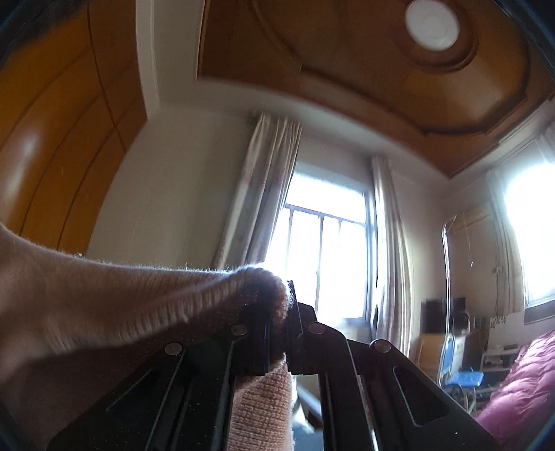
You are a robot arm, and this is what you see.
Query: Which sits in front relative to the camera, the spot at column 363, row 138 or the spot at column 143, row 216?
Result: the spot at column 143, row 216
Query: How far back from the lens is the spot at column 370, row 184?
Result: 2.13 metres
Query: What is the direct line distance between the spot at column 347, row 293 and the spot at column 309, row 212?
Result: 0.81 metres
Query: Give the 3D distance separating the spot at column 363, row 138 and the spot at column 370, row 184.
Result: 0.51 metres
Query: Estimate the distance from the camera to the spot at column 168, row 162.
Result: 1.62 metres
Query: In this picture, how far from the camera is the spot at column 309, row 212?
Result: 1.91 metres
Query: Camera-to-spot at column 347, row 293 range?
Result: 1.76 metres
